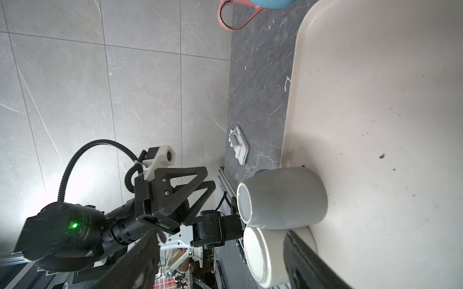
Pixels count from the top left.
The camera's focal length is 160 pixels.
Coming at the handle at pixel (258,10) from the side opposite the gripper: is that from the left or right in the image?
Right.
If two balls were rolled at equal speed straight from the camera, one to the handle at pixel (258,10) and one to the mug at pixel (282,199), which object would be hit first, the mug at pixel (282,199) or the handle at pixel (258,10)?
The mug.
